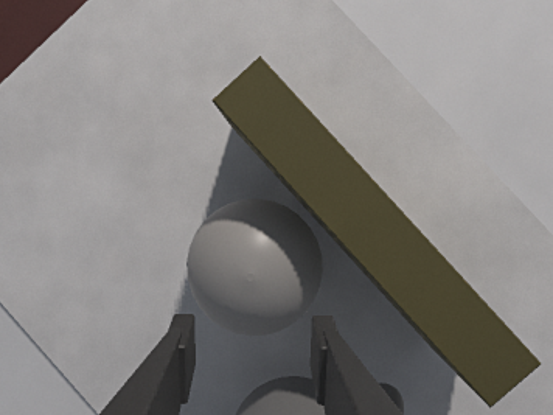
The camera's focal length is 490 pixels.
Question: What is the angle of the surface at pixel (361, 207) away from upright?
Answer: 90°

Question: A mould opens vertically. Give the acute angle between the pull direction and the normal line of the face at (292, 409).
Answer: 89°

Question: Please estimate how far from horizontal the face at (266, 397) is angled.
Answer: 89°

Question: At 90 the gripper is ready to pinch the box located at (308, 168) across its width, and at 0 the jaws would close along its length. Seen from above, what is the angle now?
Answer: 47°

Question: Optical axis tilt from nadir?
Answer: 2°

